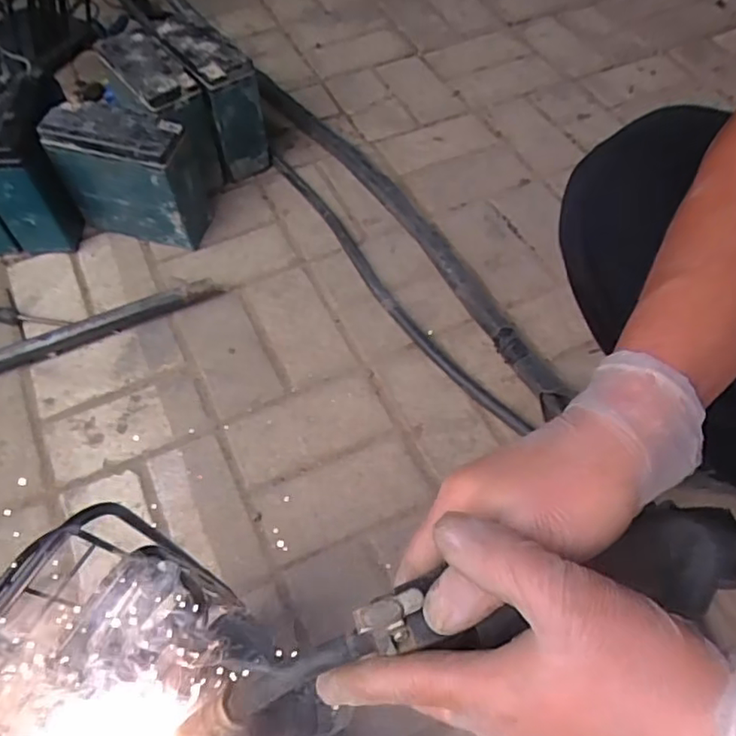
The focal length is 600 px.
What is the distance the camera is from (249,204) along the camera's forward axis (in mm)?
919

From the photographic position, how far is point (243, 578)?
611 mm

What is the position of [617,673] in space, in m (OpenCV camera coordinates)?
(0.083, 0.102, 0.195)

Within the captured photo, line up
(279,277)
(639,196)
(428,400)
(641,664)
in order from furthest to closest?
1. (279,277)
2. (428,400)
3. (639,196)
4. (641,664)

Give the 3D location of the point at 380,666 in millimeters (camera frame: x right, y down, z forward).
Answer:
(5, 125, 244)

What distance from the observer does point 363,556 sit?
622mm

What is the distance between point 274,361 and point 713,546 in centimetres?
57.0

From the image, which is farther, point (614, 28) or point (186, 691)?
point (614, 28)

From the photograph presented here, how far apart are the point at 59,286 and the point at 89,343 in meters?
0.124

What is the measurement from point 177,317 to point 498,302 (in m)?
0.423

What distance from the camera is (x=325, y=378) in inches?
29.62

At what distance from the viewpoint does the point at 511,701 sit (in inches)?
8.13

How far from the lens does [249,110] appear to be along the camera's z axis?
848 mm

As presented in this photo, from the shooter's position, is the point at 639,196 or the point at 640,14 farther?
the point at 640,14

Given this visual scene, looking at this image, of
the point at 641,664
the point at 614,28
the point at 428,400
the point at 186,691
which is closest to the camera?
the point at 641,664

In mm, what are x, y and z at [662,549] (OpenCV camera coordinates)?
(140, 87, 283)

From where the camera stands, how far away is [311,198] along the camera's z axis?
90.5 cm

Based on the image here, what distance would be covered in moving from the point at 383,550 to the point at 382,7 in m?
0.996

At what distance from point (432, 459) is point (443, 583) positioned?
1.459 ft

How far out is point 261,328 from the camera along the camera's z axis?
2.599 ft

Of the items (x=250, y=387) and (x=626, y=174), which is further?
(x=250, y=387)

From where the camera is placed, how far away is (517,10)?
1.175 m

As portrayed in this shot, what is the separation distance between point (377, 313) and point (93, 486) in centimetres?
40.5
